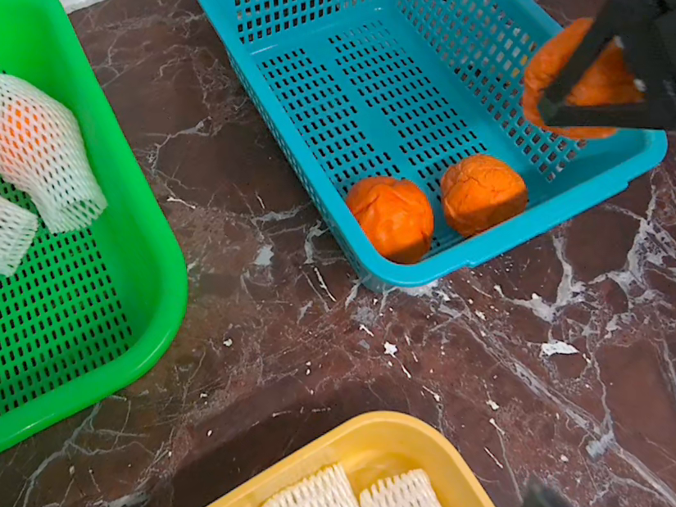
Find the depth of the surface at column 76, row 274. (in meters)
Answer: It's roughly 0.426 m from the lens.
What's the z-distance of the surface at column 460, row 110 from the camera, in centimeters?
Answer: Around 57.2 cm.
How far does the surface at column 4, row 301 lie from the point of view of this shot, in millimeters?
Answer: Maybe 410 mm.
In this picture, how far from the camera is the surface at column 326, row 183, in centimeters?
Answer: It's roughly 38.2 cm from the lens.
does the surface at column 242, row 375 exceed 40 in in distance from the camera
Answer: nope
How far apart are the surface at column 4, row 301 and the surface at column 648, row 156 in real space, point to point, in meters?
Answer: 0.499 m
